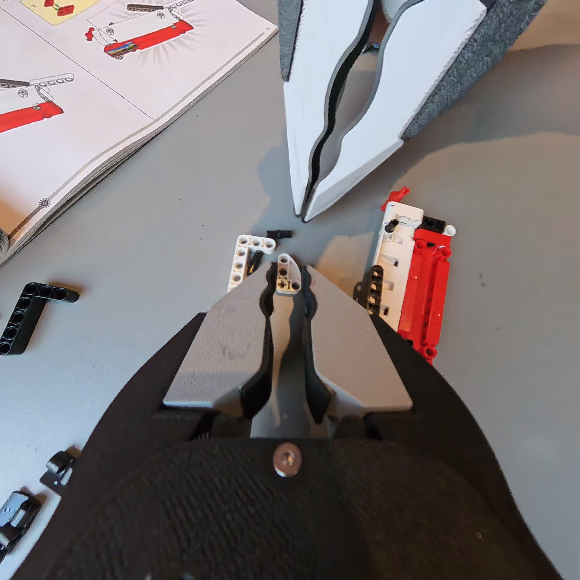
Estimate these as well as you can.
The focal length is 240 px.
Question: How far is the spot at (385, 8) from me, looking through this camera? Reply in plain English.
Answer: The distance from the camera to the spot at (385, 8) is 10 centimetres.

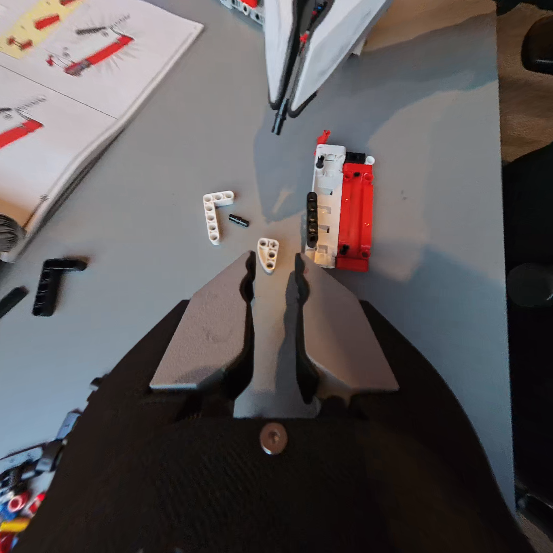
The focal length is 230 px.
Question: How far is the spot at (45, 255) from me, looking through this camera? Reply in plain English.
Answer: The distance from the camera to the spot at (45, 255) is 17 centimetres.

